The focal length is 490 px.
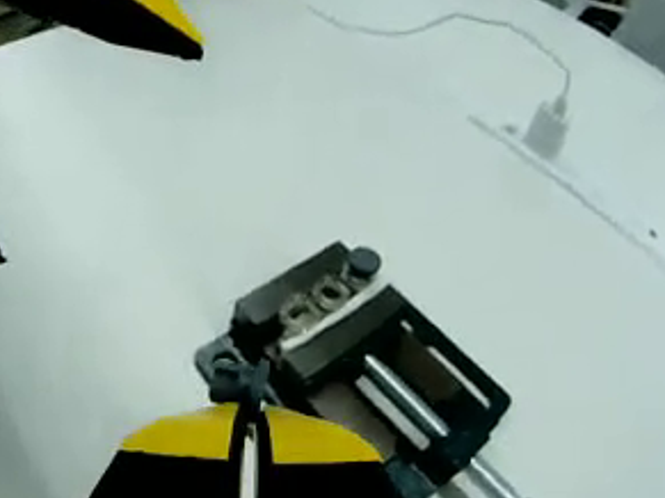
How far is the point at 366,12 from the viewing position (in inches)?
26.17

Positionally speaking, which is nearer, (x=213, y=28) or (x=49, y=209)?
(x=49, y=209)

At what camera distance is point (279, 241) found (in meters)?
0.35

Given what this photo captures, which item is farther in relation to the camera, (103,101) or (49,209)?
(103,101)

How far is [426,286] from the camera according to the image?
34.6cm

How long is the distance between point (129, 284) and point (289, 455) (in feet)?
0.81

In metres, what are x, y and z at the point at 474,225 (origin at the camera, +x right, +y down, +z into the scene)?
(0.120, -0.017, 0.398)

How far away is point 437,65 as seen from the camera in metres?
0.58

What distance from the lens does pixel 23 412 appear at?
227mm

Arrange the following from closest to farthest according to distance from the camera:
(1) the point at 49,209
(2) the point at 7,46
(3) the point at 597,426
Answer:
1. (3) the point at 597,426
2. (1) the point at 49,209
3. (2) the point at 7,46

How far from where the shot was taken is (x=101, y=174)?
0.36m

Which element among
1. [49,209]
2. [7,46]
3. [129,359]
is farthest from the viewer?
[7,46]

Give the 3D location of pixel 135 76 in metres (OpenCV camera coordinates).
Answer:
(-0.205, -0.181, 0.460)

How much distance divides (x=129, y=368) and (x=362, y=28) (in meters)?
0.54

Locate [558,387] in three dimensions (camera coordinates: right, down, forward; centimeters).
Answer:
(16.1, 10.0, 30.7)

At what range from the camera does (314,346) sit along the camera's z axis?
24.9 cm

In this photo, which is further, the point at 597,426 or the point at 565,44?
the point at 565,44

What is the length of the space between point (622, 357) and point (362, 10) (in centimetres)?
58.5

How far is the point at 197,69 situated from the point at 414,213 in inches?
11.15

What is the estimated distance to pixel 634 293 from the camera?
0.38m

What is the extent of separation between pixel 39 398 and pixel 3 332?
55mm

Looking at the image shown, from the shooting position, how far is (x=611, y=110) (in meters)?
0.60

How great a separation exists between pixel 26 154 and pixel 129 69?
167 mm
